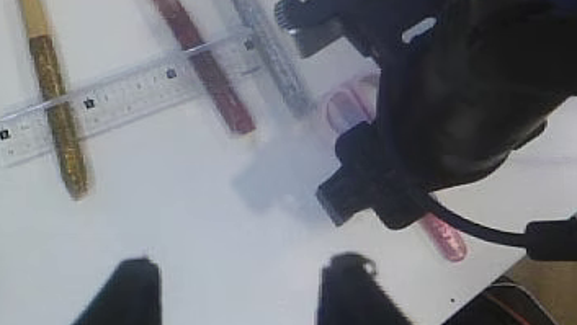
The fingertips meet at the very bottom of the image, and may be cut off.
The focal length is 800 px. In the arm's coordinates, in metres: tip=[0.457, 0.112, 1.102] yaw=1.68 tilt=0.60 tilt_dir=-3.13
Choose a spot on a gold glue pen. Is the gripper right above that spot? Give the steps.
Gold glue pen: pixel (35, 18)
Where the gripper would land: (191, 292)
Gap right in the picture ≈ -0.097 m
Gap up in the picture ≈ 0.156 m
Picture right, in the arm's axes = (cos(yaw), sin(yaw)) = (cos(1.68), sin(1.68)) = (-0.109, 0.994)
Picture up, in the arm's axes = (-sin(yaw), cos(yaw)) = (-0.994, -0.109)
Move = gap right × picture right + gap up × picture up = -0.097 × (-0.109, 0.994) + 0.156 × (-0.994, -0.109) = (-0.144, -0.113) m
Target = tip + move = (0.457, 0.112) + (-0.144, -0.113) = (0.313, -0.001) m
Distance to move = √((-0.144)² + (-0.113)²) = 0.183 m
Lined up (within 0.02 m)? 0.183 ≥ 0.02, so no
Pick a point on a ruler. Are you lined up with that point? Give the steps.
Ruler: pixel (165, 80)
Where the gripper would land: (191, 292)
Gap right in the picture ≈ -0.019 m
Gap up in the picture ≈ 0.123 m
Picture right, in the arm's axes = (cos(yaw), sin(yaw)) = (cos(1.68), sin(1.68)) = (-0.109, 0.994)
Picture up, in the arm's axes = (-sin(yaw), cos(yaw)) = (-0.994, -0.109)
Move = gap right × picture right + gap up × picture up = -0.019 × (-0.109, 0.994) + 0.123 × (-0.994, -0.109) = (-0.120, -0.032) m
Target = tip + move = (0.457, 0.112) + (-0.120, -0.032) = (0.337, 0.080) m
Distance to move = √((-0.120)² + (-0.032)²) = 0.124 m
Lined up (within 0.02 m)? 0.124 ≥ 0.02, so no
